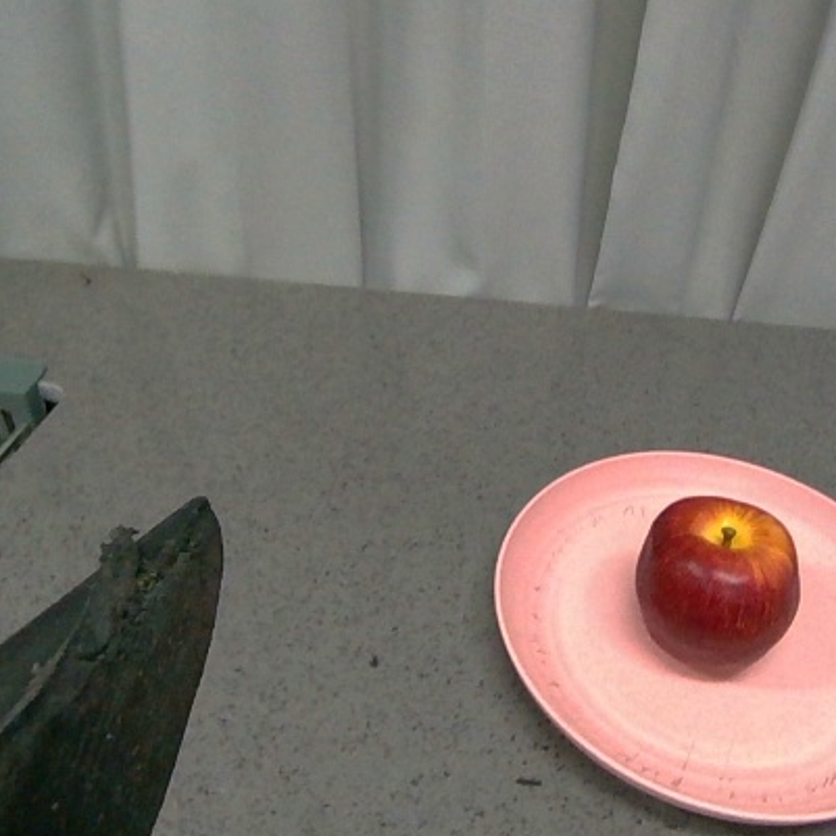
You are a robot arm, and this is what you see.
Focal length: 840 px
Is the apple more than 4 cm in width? yes
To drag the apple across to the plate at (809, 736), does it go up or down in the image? down
